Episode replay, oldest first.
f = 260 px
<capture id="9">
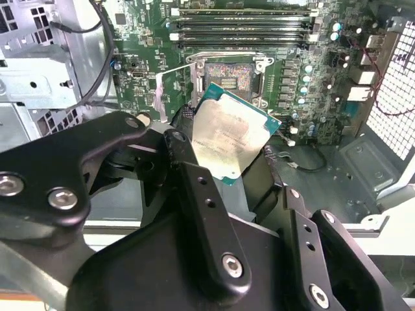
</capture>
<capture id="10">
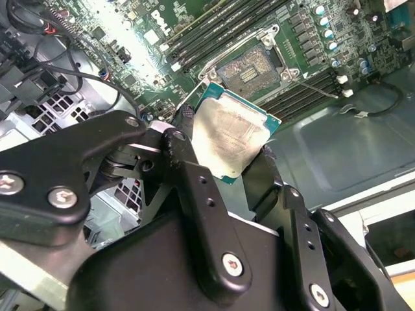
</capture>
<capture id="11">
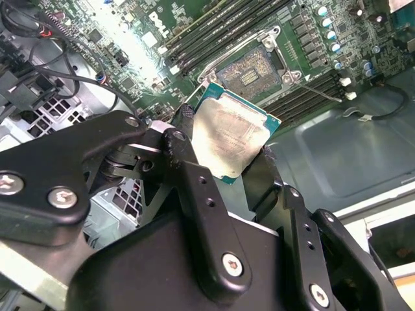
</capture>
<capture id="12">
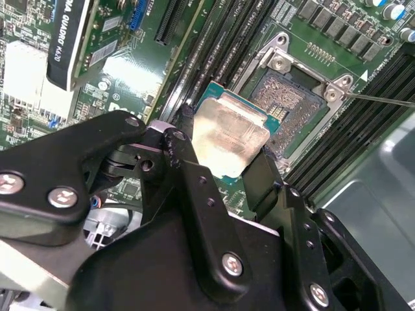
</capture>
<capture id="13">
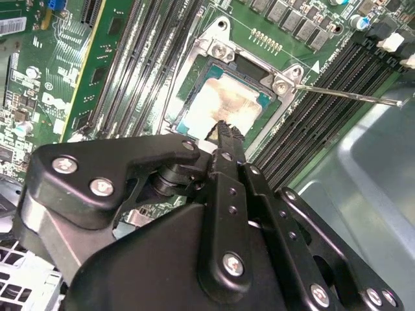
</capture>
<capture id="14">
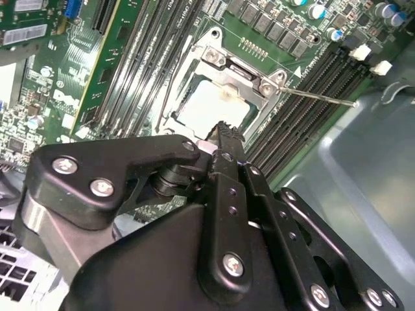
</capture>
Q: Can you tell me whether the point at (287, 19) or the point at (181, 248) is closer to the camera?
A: point at (181, 248)
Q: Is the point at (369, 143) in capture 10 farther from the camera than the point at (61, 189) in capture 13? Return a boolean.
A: True
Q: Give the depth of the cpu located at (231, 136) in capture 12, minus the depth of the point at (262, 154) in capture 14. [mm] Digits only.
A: -80
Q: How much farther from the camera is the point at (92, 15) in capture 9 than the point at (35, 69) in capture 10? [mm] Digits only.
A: 44
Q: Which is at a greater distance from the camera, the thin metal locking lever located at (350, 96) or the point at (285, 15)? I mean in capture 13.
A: point at (285, 15)
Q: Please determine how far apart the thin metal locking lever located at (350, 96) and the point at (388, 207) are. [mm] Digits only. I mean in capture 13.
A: 70
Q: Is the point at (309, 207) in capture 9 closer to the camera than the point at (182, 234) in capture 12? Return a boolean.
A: False
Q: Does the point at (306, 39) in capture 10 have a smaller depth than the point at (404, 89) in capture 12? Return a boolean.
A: False
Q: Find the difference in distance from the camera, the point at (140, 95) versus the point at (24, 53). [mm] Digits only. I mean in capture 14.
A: 49
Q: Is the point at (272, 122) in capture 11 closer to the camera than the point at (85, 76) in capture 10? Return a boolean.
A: True
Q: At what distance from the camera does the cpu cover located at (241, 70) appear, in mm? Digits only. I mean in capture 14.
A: 181
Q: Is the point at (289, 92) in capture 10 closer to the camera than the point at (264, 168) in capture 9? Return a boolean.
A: False
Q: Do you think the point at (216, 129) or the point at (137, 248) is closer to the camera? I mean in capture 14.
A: point at (137, 248)
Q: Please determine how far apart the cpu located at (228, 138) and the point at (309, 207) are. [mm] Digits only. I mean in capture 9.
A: 177
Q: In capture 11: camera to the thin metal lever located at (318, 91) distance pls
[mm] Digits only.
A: 299
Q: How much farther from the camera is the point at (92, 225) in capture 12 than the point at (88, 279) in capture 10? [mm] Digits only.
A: 230
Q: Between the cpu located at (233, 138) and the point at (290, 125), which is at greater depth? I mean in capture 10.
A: point at (290, 125)
